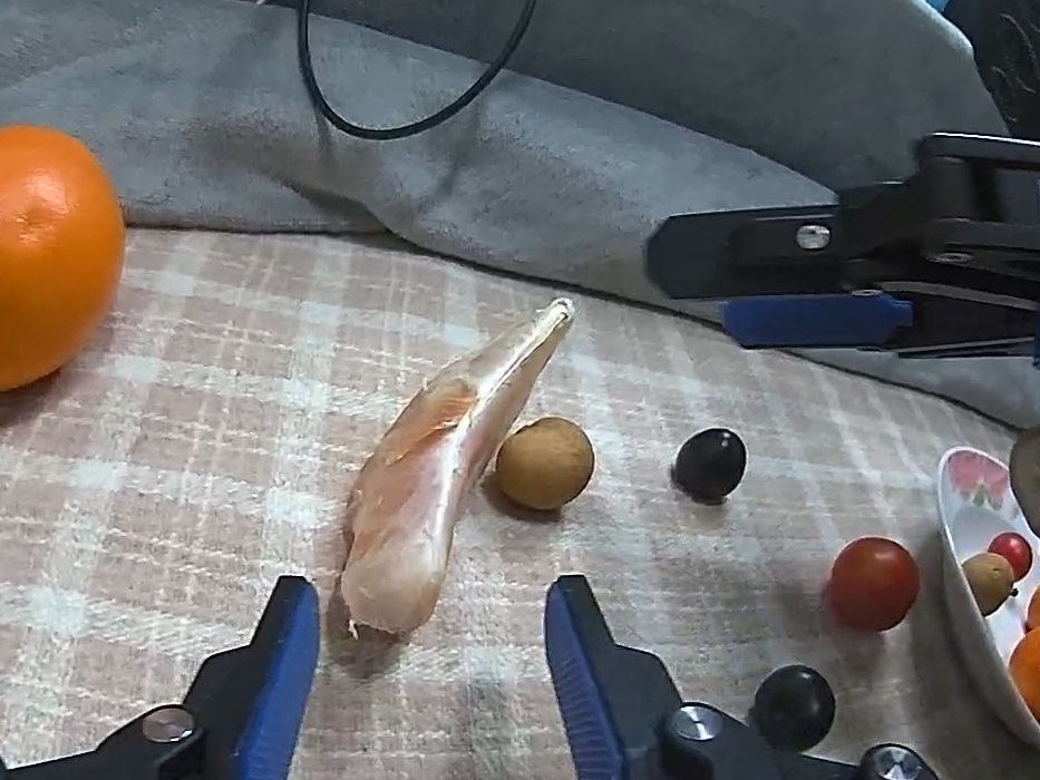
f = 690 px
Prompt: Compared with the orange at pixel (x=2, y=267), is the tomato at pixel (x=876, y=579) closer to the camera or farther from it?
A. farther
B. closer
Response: A. farther

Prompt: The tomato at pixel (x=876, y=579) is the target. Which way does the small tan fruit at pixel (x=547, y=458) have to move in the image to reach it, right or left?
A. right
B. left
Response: A. right

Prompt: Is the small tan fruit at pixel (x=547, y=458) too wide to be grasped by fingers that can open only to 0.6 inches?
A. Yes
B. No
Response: A. Yes

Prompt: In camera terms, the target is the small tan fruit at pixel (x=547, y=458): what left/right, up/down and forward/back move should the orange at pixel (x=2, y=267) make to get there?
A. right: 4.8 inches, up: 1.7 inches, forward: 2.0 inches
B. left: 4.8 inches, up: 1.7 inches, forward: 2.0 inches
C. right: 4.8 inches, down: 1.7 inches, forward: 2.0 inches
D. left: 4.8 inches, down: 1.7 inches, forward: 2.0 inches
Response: C. right: 4.8 inches, down: 1.7 inches, forward: 2.0 inches

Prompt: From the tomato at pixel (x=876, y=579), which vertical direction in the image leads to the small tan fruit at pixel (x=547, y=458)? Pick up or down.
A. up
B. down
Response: A. up

